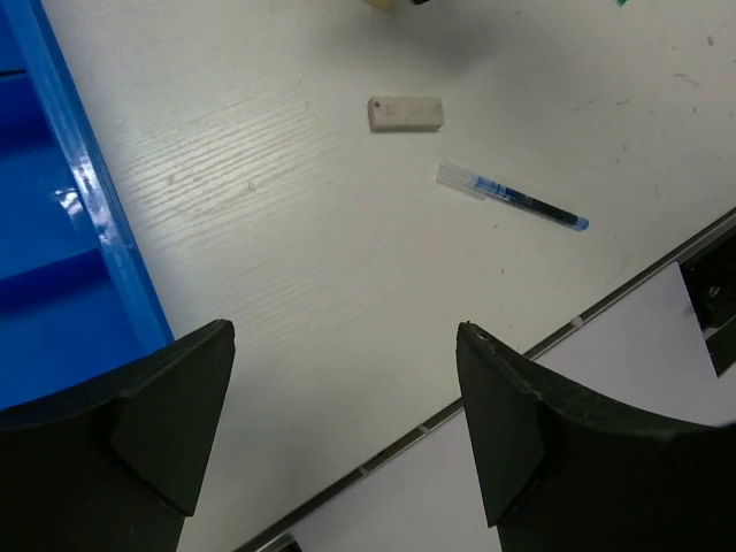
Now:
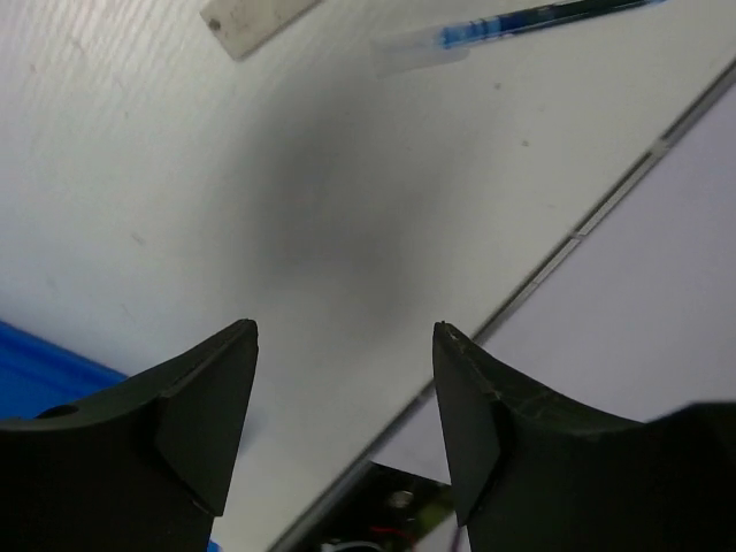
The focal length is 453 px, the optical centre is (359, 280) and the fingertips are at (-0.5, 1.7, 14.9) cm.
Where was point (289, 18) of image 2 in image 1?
[411, 123]
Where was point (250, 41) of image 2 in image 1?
[387, 122]
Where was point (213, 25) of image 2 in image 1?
[376, 104]
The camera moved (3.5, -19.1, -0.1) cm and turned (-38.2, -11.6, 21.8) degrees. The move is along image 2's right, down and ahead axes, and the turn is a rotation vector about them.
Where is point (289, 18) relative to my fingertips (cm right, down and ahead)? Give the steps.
Match in image 1: (411, 123)
Lens distortion: small
Without the rotation = (411, 123) rotated by (38.2, 11.6, -21.8) degrees = (380, -489)
Shift in y = -489 - 18 = -507 px
Pixels from centre = -489 - 280 = -769 px
Depth = (focal length * move down - pixels from centre * move ahead) / shift = (453 * (-19.1) - (-769) * (-0.1)) / (-507) = (-8652.3 - 76.9) / (-507) = -8729.2 / (-507) = 17.2 cm
Right of the camera = (x - centre x) * depth / focal length = (289 - 359) * 17.2 / 453 = -2.7 cm
Down from the camera = (y - centre y) * depth / focal length = (18 - 280) * 17.2 / 453 = -9.9 cm
From the fingertips = (right, down, depth) - fingertips = (-2.7, -9.9, 17.2) - (-0.5, 1.7, 14.9) = (-2.2, -11.6, 2.3) cm
Would the fingertips close on that exact spot? no
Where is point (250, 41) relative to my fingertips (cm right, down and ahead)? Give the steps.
Match in image 1: (387, 122)
Lens distortion: small
Without the rotation = (387, 122) rotated by (38.2, 11.6, -21.8) degrees = (340, -458)
Shift in y = -458 - 41 = -499 px
Pixels from centre = -458 - 280 = -738 px
Depth = (focal length * move down - pixels from centre * move ahead) / shift = (453 * (-19.1) - (-738) * (-0.1)) / (-499) = (-8652.3 - 73.8) / (-499) = -8726.1 / (-499) = 17.5 cm
Right of the camera = (x - centre x) * depth / focal length = (250 - 359) * 17.5 / 453 = -4.2 cm
Down from the camera = (y - centre y) * depth / focal length = (41 - 280) * 17.5 / 453 = -9.2 cm
From the fingertips = (right, down, depth) - fingertips = (-4.2, -9.2, 17.5) - (-0.5, 1.7, 14.9) = (-3.7, -10.9, 2.6) cm
Would the fingertips close on that exact spot? no
